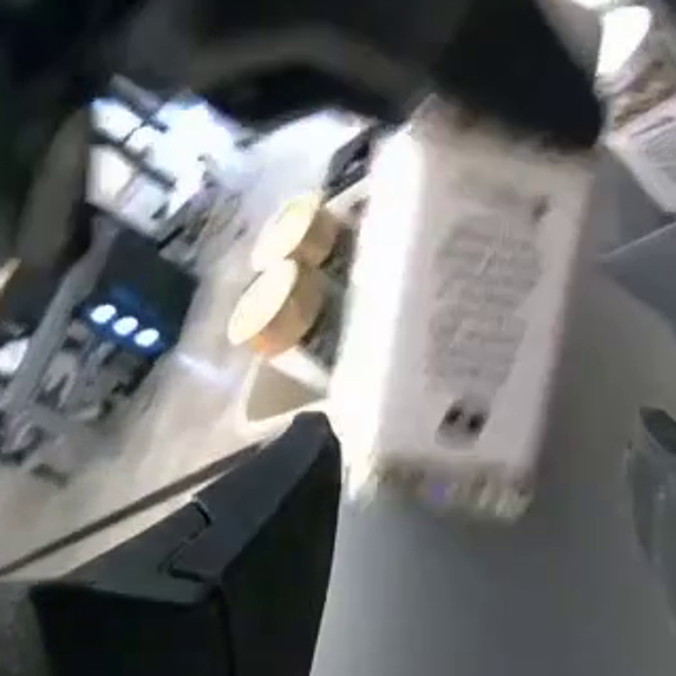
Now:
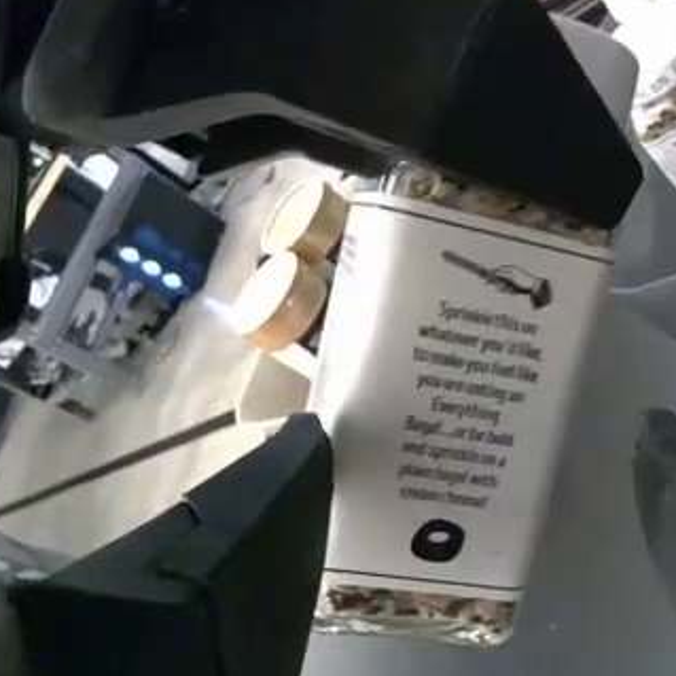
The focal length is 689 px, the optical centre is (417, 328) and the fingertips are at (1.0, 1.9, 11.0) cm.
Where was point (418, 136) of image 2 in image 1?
[430, 51]
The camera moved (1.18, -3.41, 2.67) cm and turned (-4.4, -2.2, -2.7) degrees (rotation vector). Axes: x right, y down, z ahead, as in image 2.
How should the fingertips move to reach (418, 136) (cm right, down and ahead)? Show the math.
Same point in image 1: (430, 51)
Lens distortion: small
With the camera's turn undone = (430, 51) rotated by (4.4, 2.2, 2.7) degrees = (472, -12)
Disparity in y = -12 - 136 = -148 px
Pixels from centre = -12 - 328 = -340 px
Depth = (focal length * move down - pixels from centre * move ahead) / disparity = (689 * (-3.41) - (-340) * 2.67) / (-148) = (-2349.49 - (-907.8)) / (-148) = -1441.69 / (-148) = 9.7 cm
Right of the camera = (x - centre x) * depth / focal length = (418 - 417) * 9.7 / 689 = 0.0 cm
Down from the camera = (y - centre y) * depth / focal length = (136 - 328) * 9.7 / 689 = -2.7 cm
From the fingertips = (right, down, depth) - fingertips = (0.0, -2.7, 9.7) - (1.0, 1.9, 11.0) = (-1.0, -4.6, -1.3) cm
Between the fingers? no
